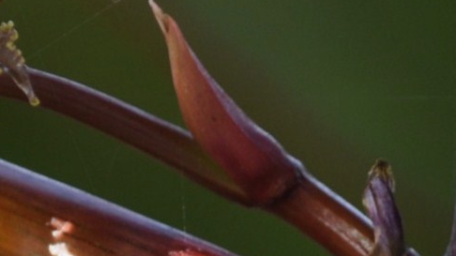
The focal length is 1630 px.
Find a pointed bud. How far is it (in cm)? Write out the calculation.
Pixel: (225, 126)
Edges: (148, 2), (278, 195)
Size in the image = sqrt((278 - 148)^2 + (195 - 2)^2) = 233 px
Actual size: about 1.6 cm
Distance from the camera = focal length * actual size / size in the image = 1630 * 1.6 / 233 = 11.2 cm
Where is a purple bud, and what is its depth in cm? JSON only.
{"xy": [383, 220], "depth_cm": 11.1}
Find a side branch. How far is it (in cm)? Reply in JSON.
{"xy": [208, 173], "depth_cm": 11.8}
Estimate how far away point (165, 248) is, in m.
0.112
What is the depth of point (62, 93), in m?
0.119
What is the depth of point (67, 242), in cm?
11.3
